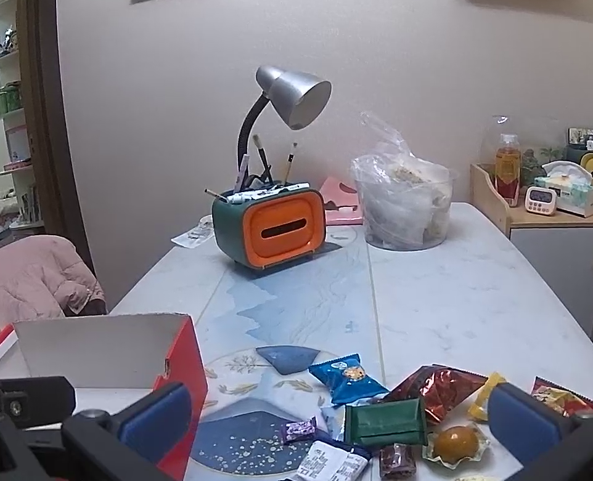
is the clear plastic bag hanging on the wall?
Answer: no, it's on the table
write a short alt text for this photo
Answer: A table with a desk lamp, a plastic bag and a scatter of wrapped snacks near a red and white box.
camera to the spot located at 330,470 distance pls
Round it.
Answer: 39 cm.
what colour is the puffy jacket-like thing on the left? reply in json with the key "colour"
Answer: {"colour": "pink"}
